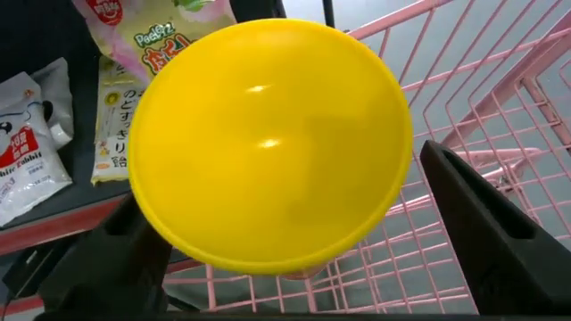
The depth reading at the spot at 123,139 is forty-four centimetres.
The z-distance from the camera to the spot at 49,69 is fifty-three centimetres.
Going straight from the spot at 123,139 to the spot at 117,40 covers sixteen centimetres.
